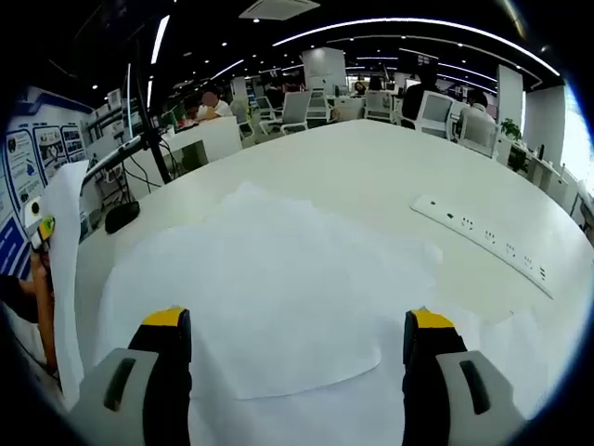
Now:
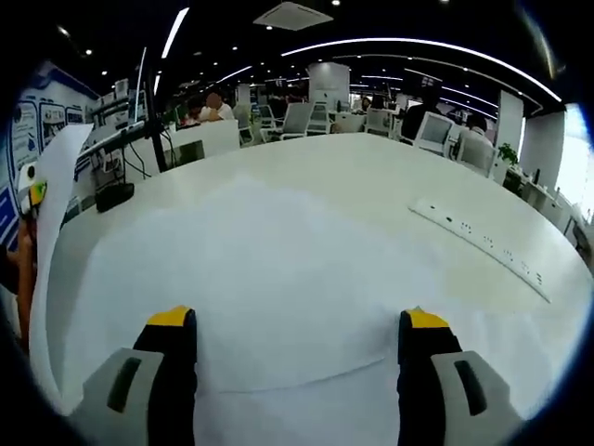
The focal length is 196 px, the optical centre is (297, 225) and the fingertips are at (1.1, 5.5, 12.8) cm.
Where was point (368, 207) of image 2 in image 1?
[368, 209]
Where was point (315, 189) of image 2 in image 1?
[316, 192]
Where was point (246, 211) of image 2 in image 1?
[249, 224]
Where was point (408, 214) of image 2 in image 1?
[409, 212]
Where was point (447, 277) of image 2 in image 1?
[446, 280]
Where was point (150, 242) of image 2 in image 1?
[162, 264]
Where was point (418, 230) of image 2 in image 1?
[418, 230]
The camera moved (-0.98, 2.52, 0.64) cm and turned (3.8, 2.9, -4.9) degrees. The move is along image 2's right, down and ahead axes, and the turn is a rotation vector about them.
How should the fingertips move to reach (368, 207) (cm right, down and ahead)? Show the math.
In image 1: (368, 209)
Lens distortion: small
Without the rotation = (368, 209) rotated by (-3.8, -2.9, 4.9) degrees = (357, 228)
Shift in y = 228 - 207 = 21 px
Pixels from centre = 228 - 225 = 3 px
Depth = (focal length · move down - pixels from centre · move ahead) / shift = (196 · 2.52 - 3 · 0.64) / 21 = (493.92 - 1.92) / 21 = 492 / 21 = 23.4 cm
Right of the camera ≈ 8.9 cm
Down from the camera ≈ -2.2 cm
Offset = (right, down, depth) - fingertips = (8.9, -2.2, 23.4) - (1.1, 5.5, 12.8) = (7.8, -7.7, 10.6) cm
Is that point where the fingertips would close? no
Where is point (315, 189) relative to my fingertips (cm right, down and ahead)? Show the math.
In image 1: (316, 192)
Lens distortion: small
Without the rotation = (316, 192) rotated by (-3.8, -2.9, 4.9) degrees = (308, 207)
Shift in y = 207 - 189 = 18 px
Pixels from centre = 207 - 225 = -18 px
Depth = (focal length · move down - pixels from centre · move ahead) / shift = (196 · 2.52 - (-18) · 0.64) / 18 = (493.92 - (-11.52)) / 18 = 505.44 / 18 = 28.1 cm
Right of the camera = (x - centre x) · depth / focal length = (315 - 297) · 28.1 / 196 = 2.6 cm
Down from the camera = (y - centre y) · depth / focal length = (189 - 225) · 28.1 / 196 = -5.2 cm
Offset = (right, down, depth) - fingertips = (2.6, -5.2, 28.1) - (1.1, 5.5, 12.8) = (1.5, -10.7, 15.3) cm
Is that point where the fingertips would close? no
